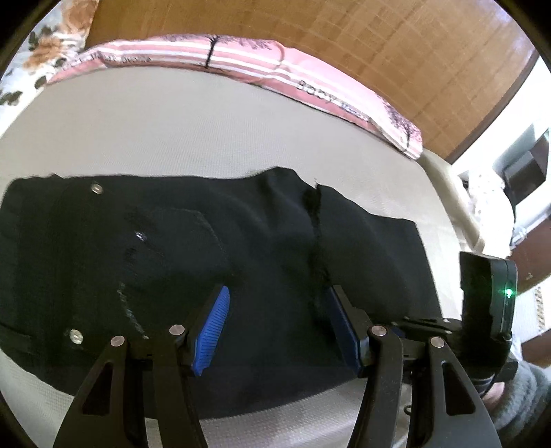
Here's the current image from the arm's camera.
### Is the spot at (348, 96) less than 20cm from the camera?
no

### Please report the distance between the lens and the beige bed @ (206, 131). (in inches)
approximately 10.0in

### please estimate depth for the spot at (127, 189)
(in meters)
approximately 0.160m

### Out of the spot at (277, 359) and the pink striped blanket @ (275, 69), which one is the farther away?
the pink striped blanket @ (275, 69)

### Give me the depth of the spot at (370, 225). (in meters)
approximately 0.280m

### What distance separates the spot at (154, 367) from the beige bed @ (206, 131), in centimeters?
approximately 27.8cm

